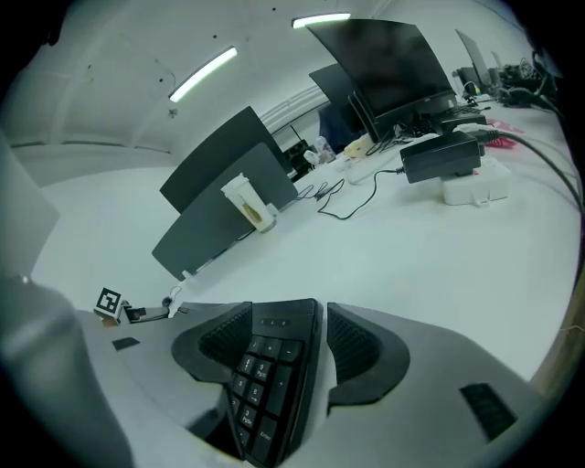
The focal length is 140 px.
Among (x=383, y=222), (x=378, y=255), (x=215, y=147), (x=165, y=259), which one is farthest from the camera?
(x=165, y=259)

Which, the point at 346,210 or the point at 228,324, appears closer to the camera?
the point at 228,324

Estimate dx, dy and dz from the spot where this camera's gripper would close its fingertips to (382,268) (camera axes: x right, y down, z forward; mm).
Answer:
(97, -20, 11)

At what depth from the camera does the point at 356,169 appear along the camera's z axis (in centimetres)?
40.7

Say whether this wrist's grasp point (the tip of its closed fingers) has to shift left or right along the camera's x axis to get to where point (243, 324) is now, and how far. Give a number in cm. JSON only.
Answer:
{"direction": "left", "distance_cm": 2.4}

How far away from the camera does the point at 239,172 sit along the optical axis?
0.457m

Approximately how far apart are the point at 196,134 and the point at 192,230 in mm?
3382

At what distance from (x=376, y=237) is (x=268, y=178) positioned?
42.5cm

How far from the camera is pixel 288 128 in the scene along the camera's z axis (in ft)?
9.572

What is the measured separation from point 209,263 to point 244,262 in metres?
0.389

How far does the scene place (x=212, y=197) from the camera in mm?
485

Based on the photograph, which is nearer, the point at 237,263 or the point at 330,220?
the point at 330,220

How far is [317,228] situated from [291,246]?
0.206ft

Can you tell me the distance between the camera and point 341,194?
32.2cm

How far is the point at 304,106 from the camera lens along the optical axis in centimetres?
247.0

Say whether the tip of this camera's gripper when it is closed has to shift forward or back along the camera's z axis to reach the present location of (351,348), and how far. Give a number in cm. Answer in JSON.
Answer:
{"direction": "back", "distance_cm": 4.9}

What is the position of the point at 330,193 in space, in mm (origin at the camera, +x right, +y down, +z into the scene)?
(115, -116, 376)

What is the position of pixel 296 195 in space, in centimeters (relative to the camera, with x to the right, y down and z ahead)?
(2.4, -14.9, 51.6)

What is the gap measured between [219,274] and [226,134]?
1.907 ft

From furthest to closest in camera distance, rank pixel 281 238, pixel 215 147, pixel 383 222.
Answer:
pixel 215 147 → pixel 281 238 → pixel 383 222

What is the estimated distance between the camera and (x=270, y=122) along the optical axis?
2.540 meters

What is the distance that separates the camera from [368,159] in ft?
1.382

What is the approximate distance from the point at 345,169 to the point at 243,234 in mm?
491

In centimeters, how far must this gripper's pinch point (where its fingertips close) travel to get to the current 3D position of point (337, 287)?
6.3

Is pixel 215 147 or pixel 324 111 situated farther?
pixel 324 111

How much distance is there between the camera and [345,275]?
0.140 metres

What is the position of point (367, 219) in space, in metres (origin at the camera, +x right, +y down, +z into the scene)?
(0.115, -0.021, 0.188)
